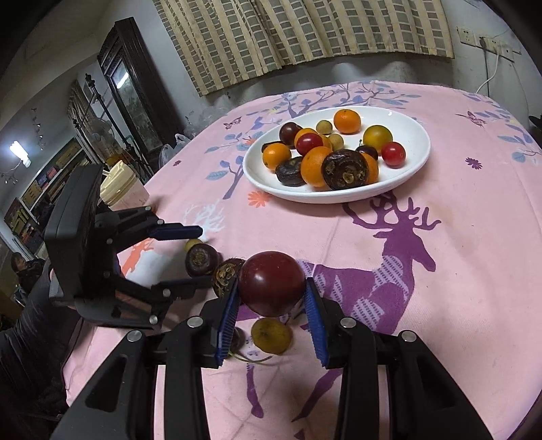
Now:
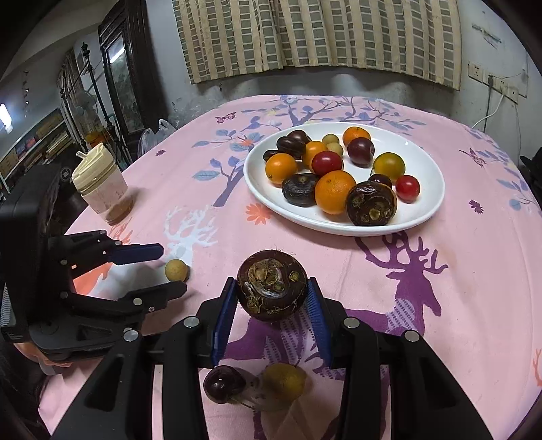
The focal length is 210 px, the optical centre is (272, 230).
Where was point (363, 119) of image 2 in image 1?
[357, 102]
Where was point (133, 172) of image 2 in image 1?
[154, 183]
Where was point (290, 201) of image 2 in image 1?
[283, 183]
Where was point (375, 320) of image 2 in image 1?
[361, 277]
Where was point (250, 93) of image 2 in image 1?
[256, 97]
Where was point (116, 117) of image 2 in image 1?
[133, 138]
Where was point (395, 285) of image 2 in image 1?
[382, 243]
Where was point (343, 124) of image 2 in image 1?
[335, 109]
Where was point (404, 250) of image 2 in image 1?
[392, 211]
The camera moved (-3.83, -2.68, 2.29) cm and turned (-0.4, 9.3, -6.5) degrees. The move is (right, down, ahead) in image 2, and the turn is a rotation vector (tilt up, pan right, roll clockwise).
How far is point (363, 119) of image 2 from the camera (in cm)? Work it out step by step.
In image 1: (357, 102)
Lens distortion: too large to triangulate
Estimated depth ≈ 36.0 cm
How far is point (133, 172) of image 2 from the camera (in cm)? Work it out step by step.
In image 1: (154, 183)
Lens distortion: too large to triangulate
Estimated depth ≈ 38.1 cm
